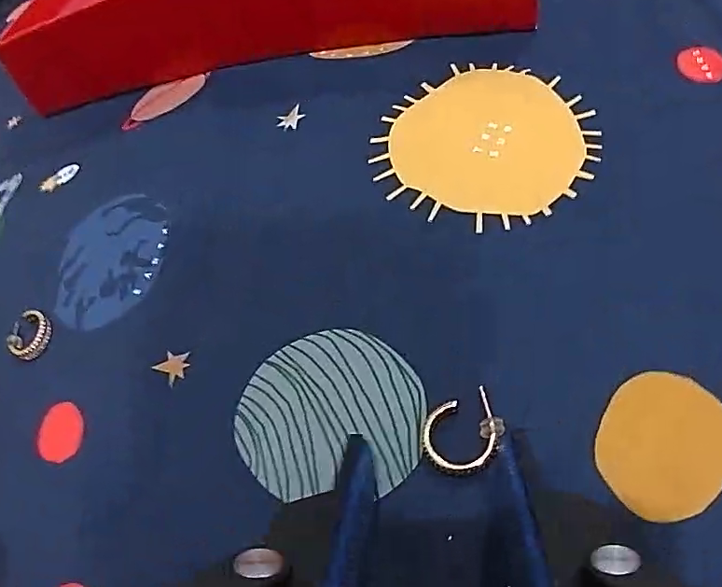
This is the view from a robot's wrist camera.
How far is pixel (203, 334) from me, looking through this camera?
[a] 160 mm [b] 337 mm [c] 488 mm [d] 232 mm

a

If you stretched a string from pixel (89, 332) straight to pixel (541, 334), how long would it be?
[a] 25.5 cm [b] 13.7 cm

b

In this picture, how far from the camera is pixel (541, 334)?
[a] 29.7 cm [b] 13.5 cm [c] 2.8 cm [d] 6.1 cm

b

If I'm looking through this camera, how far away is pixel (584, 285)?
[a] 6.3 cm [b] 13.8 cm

b

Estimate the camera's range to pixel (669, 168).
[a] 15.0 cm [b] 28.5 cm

a

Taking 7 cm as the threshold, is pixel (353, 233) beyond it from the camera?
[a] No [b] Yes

b

